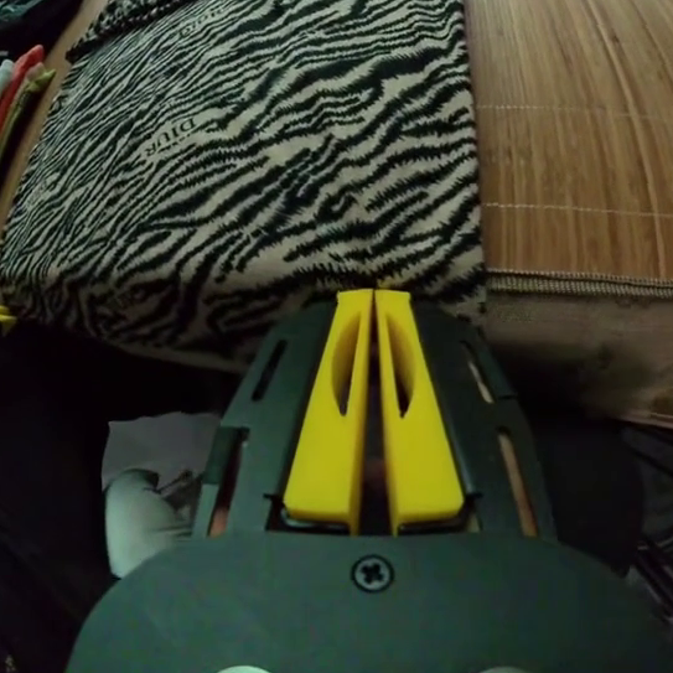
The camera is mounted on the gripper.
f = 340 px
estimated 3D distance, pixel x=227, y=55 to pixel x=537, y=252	28.7 centimeters.
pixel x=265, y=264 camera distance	18.4 centimeters.
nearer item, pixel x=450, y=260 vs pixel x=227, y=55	Pixel x=450, y=260.
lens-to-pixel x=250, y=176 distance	19.6 centimeters.
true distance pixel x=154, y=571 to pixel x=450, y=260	15.6 centimeters.
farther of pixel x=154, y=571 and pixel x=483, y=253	Pixel x=483, y=253.
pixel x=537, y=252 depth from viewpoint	14.4 centimeters.
